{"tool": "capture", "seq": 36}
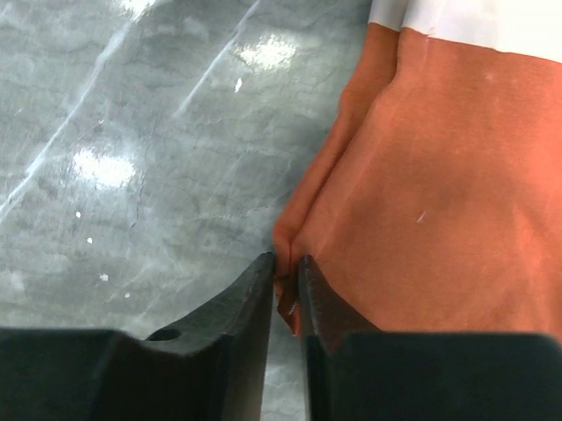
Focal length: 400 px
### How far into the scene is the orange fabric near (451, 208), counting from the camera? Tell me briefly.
Maybe 14.2 centimetres.

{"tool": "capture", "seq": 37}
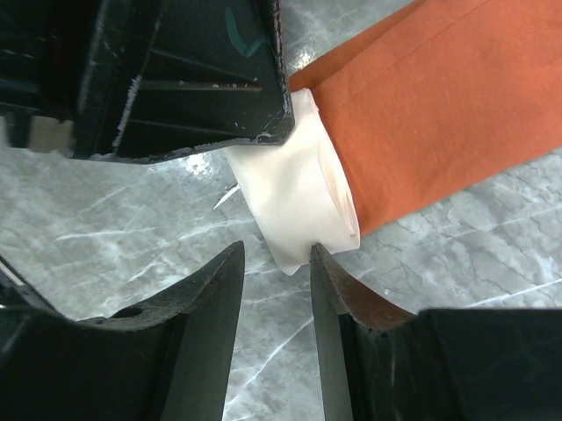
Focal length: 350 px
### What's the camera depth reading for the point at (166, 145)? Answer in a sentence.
Its depth is about 9.7 centimetres.

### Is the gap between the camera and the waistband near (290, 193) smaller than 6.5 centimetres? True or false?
False.

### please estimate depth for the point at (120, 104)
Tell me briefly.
7.6 centimetres.

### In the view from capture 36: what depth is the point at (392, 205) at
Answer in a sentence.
I'd estimate 14.2 centimetres.

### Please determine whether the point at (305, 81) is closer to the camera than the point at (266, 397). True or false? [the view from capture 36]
True.

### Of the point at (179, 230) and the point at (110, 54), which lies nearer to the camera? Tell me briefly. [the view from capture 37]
The point at (110, 54), it seems.

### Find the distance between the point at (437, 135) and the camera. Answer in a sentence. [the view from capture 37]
That's 15.6 centimetres.

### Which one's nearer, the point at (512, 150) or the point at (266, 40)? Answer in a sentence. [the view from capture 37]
I'd say the point at (266, 40).

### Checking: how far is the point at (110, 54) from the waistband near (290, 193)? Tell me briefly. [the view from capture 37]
Straight line: 9.4 centimetres.

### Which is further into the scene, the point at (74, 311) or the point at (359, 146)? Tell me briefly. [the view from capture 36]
Farther: the point at (74, 311)

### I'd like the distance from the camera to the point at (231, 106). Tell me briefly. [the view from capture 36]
Roughly 14.0 centimetres.

